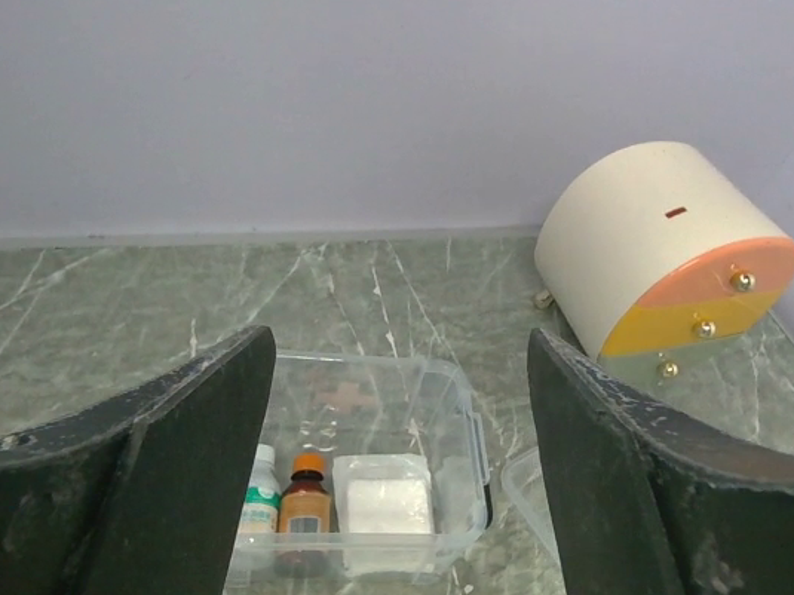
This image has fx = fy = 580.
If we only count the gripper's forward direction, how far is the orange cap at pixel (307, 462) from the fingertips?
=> 128 mm
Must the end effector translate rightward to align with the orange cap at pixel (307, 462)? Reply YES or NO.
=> NO
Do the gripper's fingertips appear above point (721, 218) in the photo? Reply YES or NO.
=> NO
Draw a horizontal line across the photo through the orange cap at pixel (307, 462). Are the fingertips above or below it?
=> above
